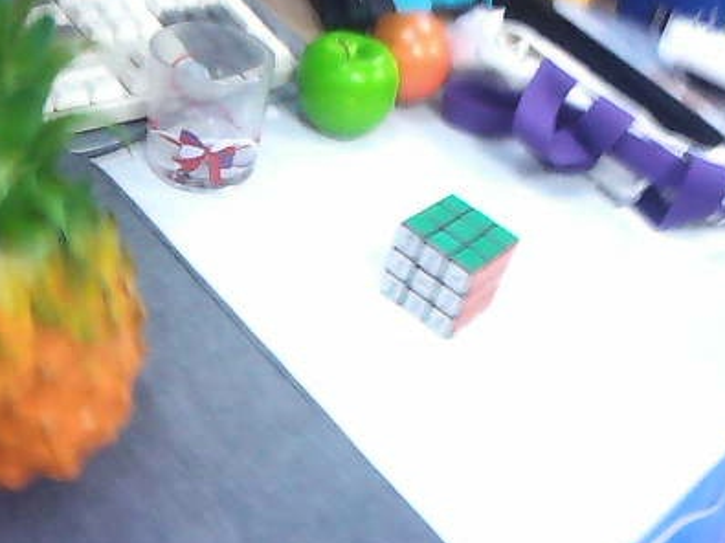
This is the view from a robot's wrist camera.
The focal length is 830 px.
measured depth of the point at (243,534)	37.0 centimeters
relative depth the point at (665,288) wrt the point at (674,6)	-29.8 centimeters
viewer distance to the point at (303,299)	51.7 centimeters
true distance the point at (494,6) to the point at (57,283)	58.8 centimeters
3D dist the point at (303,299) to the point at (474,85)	28.7 centimeters
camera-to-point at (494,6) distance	78.4 centimeters
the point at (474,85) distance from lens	70.1 centimeters
